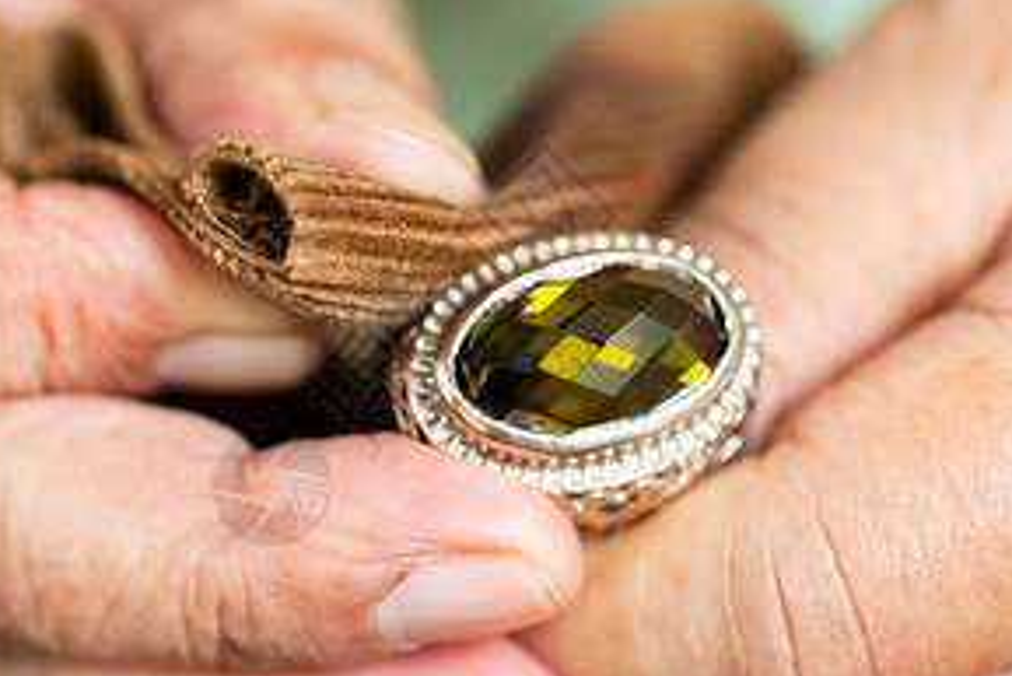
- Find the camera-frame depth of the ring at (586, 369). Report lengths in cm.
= 13.7
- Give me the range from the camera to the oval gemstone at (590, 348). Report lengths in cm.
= 13.8
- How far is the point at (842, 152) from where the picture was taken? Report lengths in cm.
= 16.9
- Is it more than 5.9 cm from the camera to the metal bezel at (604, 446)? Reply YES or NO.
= YES
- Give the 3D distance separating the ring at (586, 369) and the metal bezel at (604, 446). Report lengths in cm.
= 0.5
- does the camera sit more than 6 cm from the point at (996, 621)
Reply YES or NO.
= YES
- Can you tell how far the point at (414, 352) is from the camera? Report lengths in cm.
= 14.3
